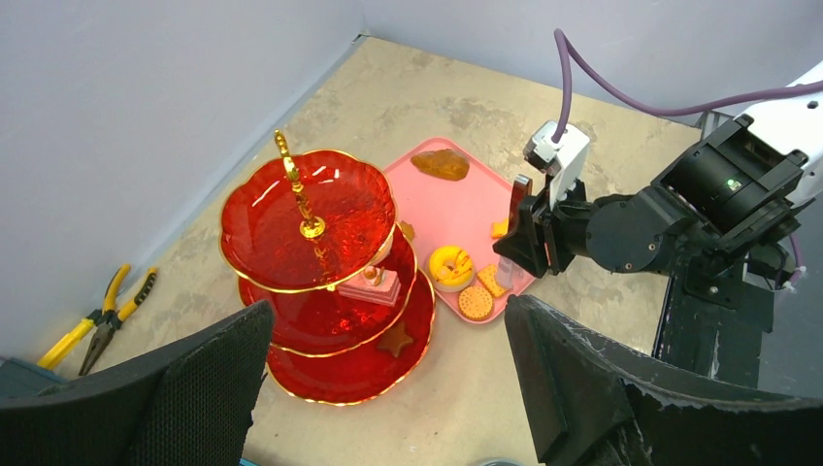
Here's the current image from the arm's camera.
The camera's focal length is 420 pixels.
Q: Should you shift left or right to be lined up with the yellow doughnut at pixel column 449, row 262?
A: right
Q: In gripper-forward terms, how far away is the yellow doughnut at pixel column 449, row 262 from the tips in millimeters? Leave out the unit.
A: 291
